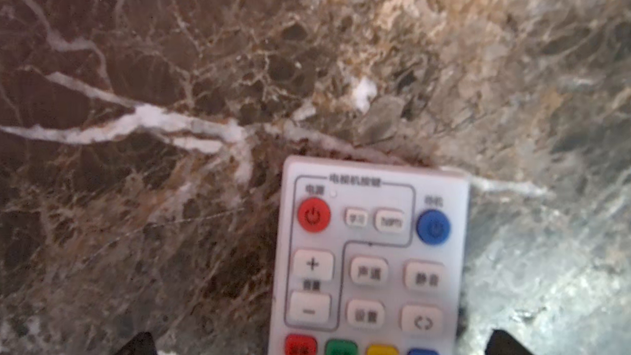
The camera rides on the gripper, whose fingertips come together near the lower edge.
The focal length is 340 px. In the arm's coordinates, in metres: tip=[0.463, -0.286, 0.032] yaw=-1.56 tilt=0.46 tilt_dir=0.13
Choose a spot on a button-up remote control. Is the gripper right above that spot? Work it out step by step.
Button-up remote control: at (368, 281)
Spot straight below the gripper: (315, 351)
Error right in the image ≈ 0.014 m
Error up in the image ≈ 0.020 m
Image right, in the arm's axes = (cos(yaw), sin(yaw)) = (cos(-1.56), sin(-1.56)) = (0.011, -1.000)
Image up, in the arm's axes = (-sin(yaw), cos(yaw)) = (1.000, 0.011)
Move = error right × image right + error up × image up = 0.014 × (0.011, -1.000) + 0.020 × (1.000, 0.011) = (0.020, -0.014) m
Goal = tip + move = (0.463, -0.286) + (0.020, -0.014) = (0.483, -0.300) m
Distance to move = √(0.020² + (-0.014)²) = 0.024 m
Lined up (within 0.02 m)? 0.024 ≥ 0.02, so no
